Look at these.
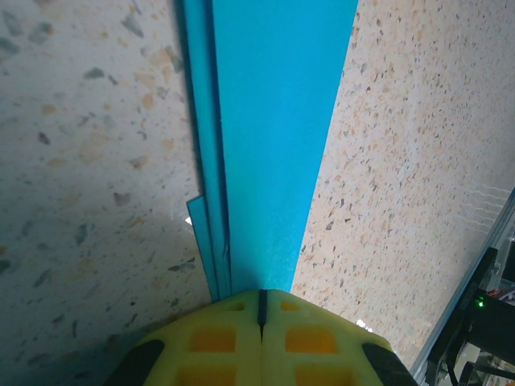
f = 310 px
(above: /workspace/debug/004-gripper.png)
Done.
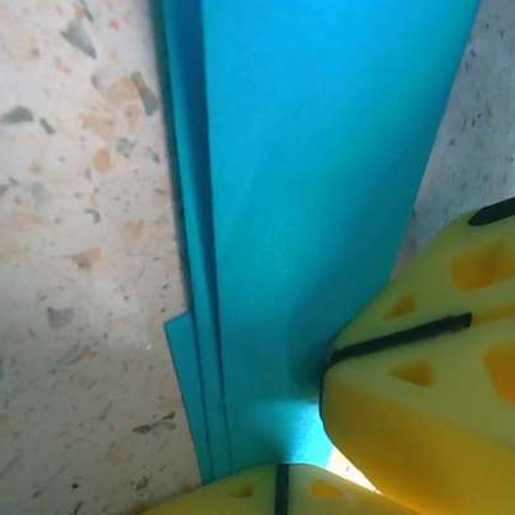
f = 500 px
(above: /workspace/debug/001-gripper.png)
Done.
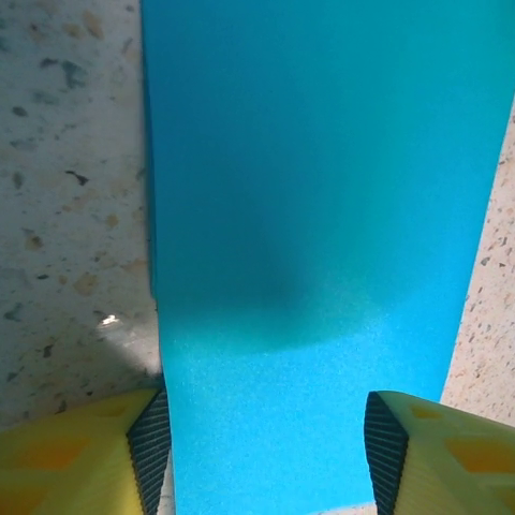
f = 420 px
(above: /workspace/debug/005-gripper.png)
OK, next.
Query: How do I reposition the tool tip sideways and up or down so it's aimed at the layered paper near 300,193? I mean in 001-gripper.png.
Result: right by 2mm; up by 55mm
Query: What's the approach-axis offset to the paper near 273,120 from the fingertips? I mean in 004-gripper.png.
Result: roughly 9mm
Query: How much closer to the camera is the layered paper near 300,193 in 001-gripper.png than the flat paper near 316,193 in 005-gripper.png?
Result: 23mm
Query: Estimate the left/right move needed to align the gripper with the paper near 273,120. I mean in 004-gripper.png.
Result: right by 3mm
